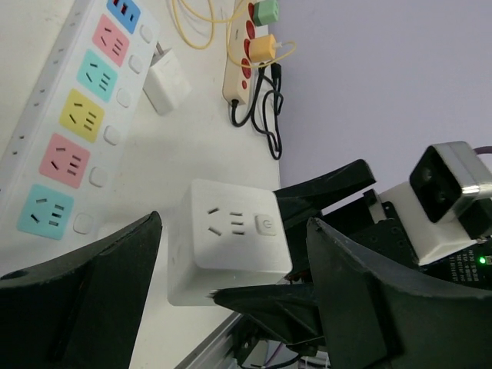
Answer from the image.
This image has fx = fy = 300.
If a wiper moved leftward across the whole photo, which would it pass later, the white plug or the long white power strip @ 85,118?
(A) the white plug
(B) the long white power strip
(B)
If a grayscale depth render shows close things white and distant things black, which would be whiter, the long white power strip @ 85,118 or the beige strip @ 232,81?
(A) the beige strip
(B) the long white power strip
(B)
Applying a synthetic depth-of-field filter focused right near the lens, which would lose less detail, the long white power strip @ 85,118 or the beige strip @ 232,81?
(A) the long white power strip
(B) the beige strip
(A)
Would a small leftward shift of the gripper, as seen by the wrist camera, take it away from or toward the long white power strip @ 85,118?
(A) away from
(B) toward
(B)
